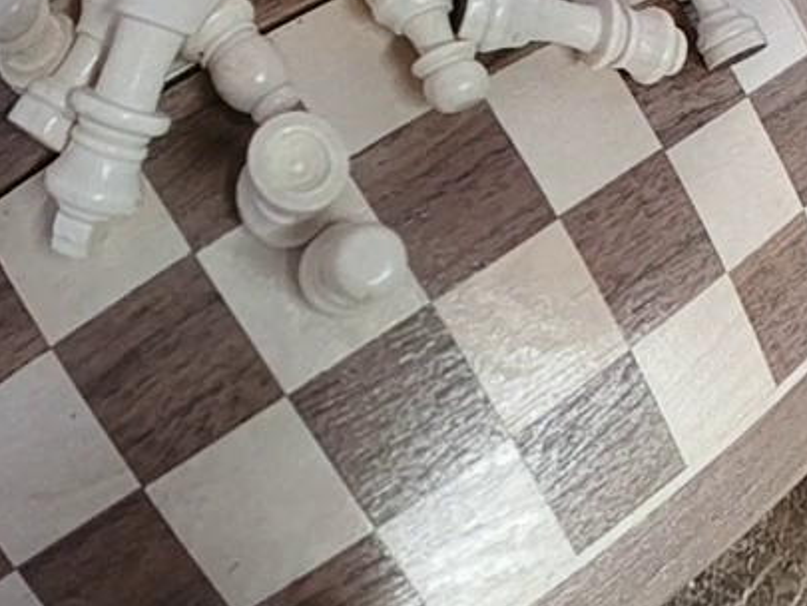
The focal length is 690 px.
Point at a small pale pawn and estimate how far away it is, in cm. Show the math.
Pixel: (295, 172)
Endpoints: (248, 157), (333, 202)
Span in pixels = √((333 − 248)² + (202 − 157)²) = 96 px
Physical span ≈ 1.3 cm
Depth = focal length × physical span / span in pixels = 690 × 1.3 / 96 = 9.3 cm
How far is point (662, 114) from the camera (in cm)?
12.6
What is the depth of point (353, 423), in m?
0.121
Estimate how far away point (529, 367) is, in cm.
12.4
